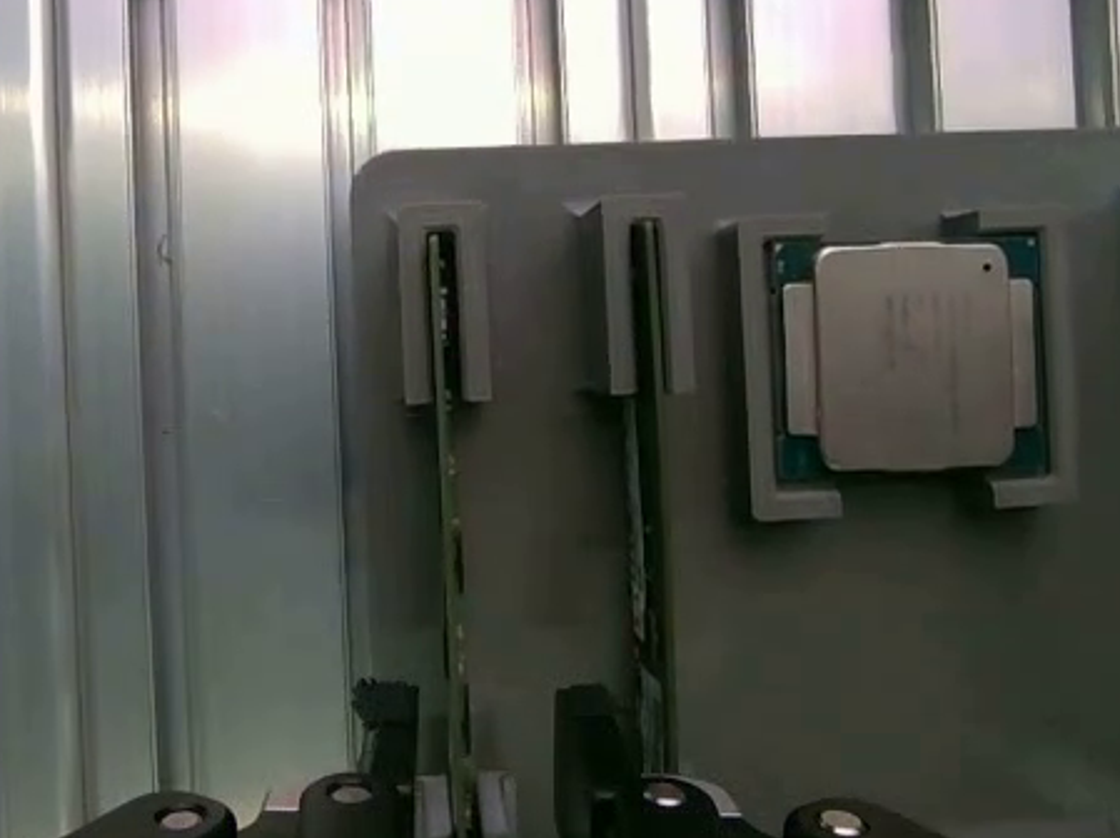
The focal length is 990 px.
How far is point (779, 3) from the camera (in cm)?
20.6
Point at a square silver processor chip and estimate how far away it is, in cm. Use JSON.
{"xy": [909, 315], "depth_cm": 18.4}
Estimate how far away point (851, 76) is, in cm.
20.6
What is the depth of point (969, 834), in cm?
19.6
